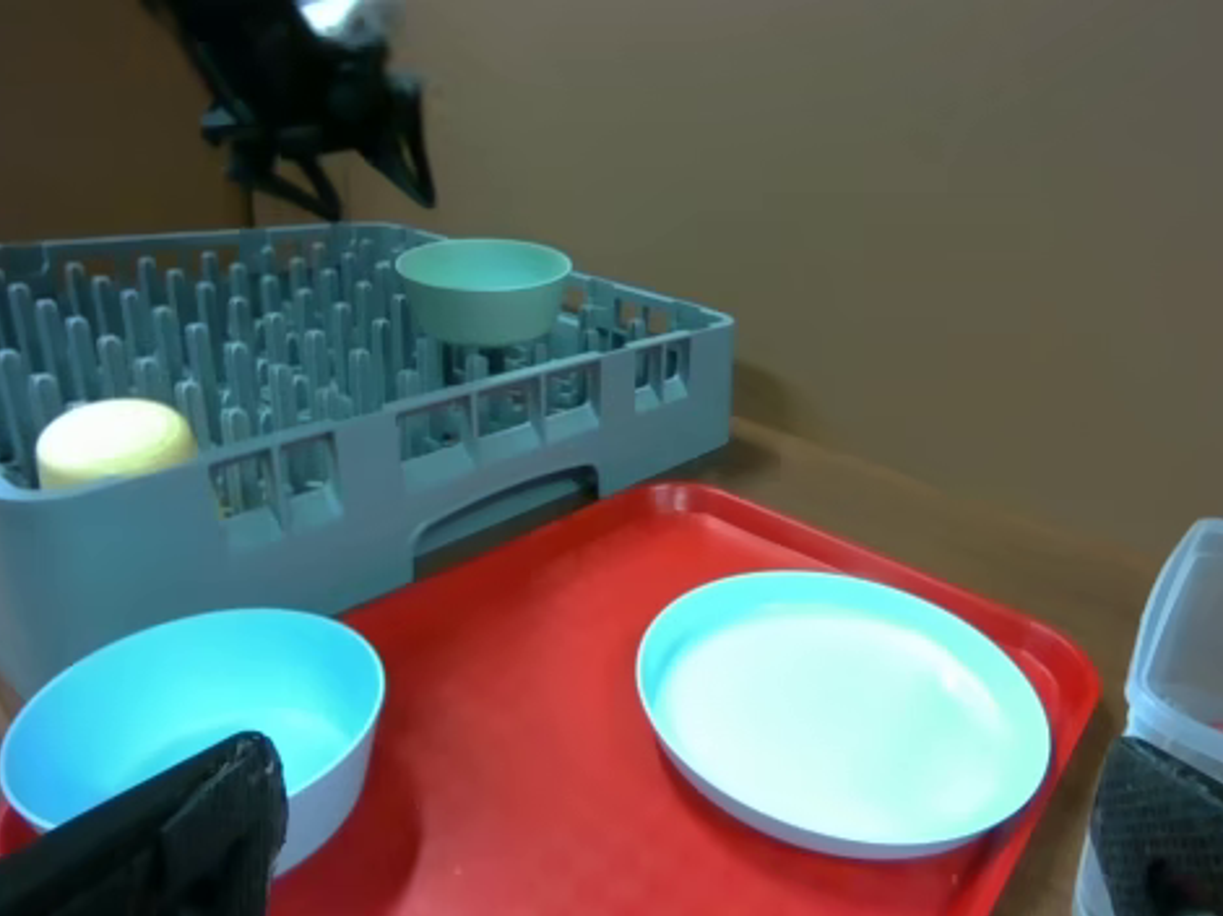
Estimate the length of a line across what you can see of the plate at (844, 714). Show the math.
True size: about 17.9 cm
Edge pixels: (638, 665), (1047, 767)
Size in the image = sqrt((1047 - 638)^2 + (767 - 665)^2) = 422 px
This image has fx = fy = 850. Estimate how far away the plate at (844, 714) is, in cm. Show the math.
Depth = focal length * true size / size in the image = 850 * 17.9 / 422 = 36.1 cm
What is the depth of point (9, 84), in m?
0.759
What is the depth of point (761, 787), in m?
0.344
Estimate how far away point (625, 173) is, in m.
0.755
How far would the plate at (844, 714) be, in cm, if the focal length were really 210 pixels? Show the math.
Depth = focal length * true size / size in the image = 210 * 17.9 / 422 = 8.9 cm
